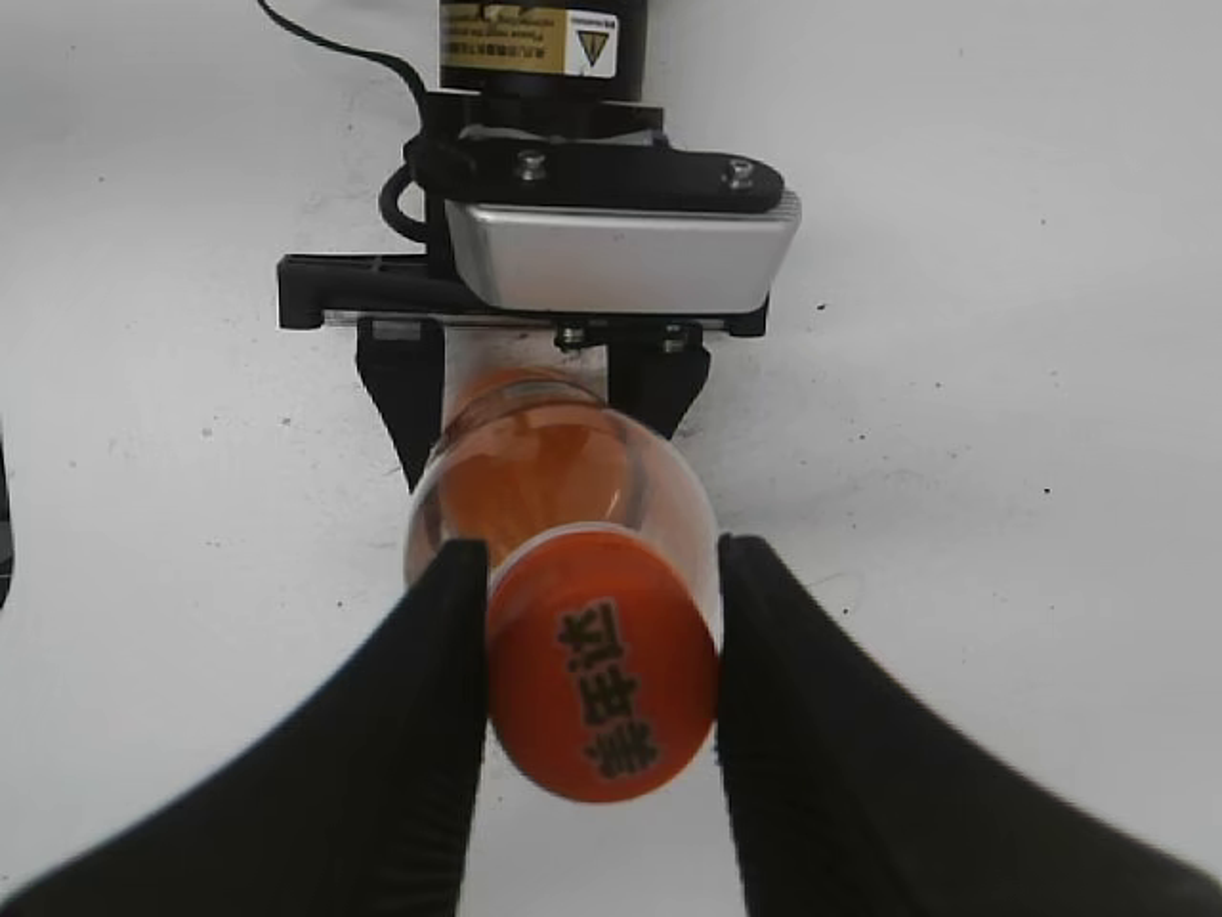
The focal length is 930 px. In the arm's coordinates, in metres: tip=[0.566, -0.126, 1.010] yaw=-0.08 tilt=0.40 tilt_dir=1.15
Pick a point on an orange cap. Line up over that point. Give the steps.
Orange cap: pixel (602, 660)
Going straight down, the gripper lands at: (606, 621)
Gap right in the picture ~ -0.003 m
Gap up in the picture ~ 0.001 m
Picture right, in the arm's axes = (cos(yaw), sin(yaw)) = (cos(-0.08), sin(-0.08)) = (0.997, -0.080)
Picture up, in the arm's axes = (-sin(yaw), cos(yaw)) = (0.080, 0.997)
Move = gap right * picture right + gap up * picture up = -0.003 * (0.997, -0.080) + 0.001 * (0.080, 0.997) = (-0.003, 0.001) m
Target = tip + move = (0.566, -0.126) + (-0.003, 0.001) = (0.563, -0.125) m
Distance to move = sqrt((-0.003)**2 + 0.001**2) = 0.003 m
Lined up to begin with (within 0.02 m)? 0.003 < 0.02, so yes
